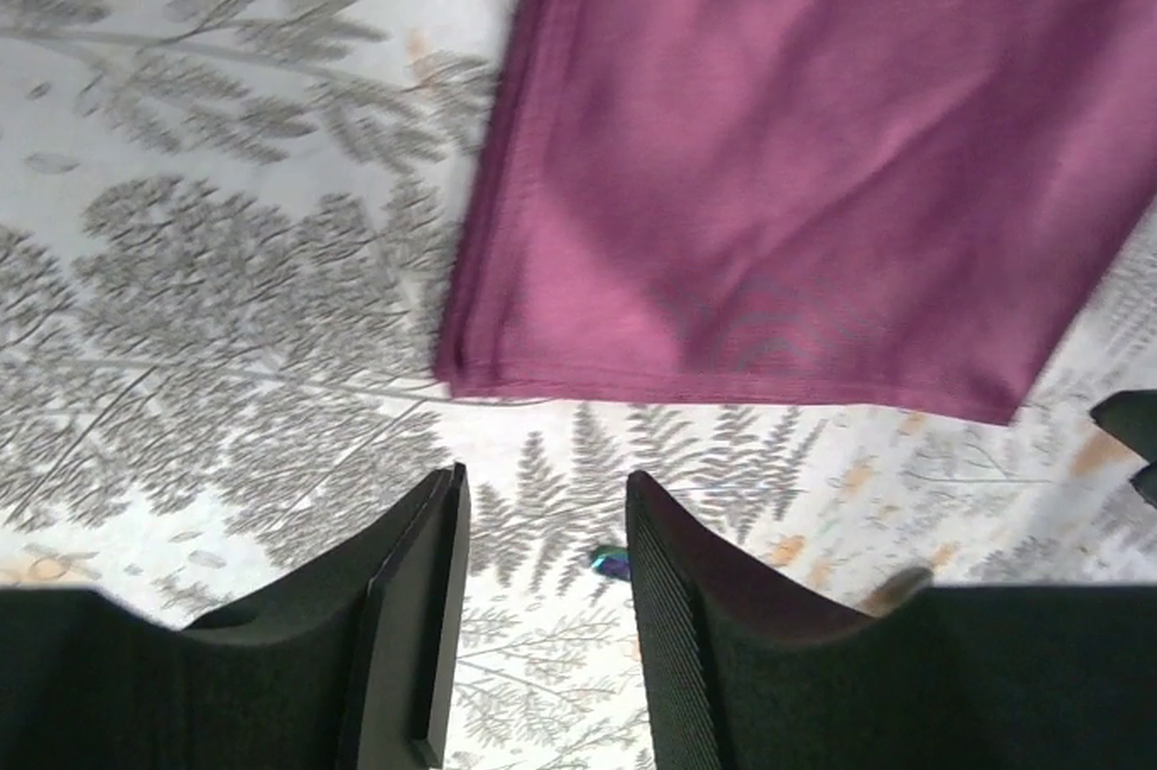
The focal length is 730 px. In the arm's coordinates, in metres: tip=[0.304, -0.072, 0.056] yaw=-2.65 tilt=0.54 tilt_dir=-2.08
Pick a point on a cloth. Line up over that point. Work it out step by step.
Cloth: at (825, 171)
Where the gripper would land: (463, 371)
Error right in the image ≈ 0.109 m
Error up in the image ≈ 0.037 m
Image right, in the arm's axes = (cos(yaw), sin(yaw)) = (cos(-2.65), sin(-2.65)) = (-0.882, -0.472)
Image up, in the arm's axes = (-sin(yaw), cos(yaw)) = (0.472, -0.882)
Move = error right × image right + error up × image up = 0.109 × (-0.882, -0.472) + 0.037 × (0.472, -0.882) = (-0.079, -0.084) m
Target = tip + move = (0.304, -0.072) + (-0.079, -0.084) = (0.225, -0.156) m
Distance to move = √((-0.079)² + (-0.084)²) = 0.115 m
Already lined up (within 0.02 m)? 0.115 ≥ 0.02, so no
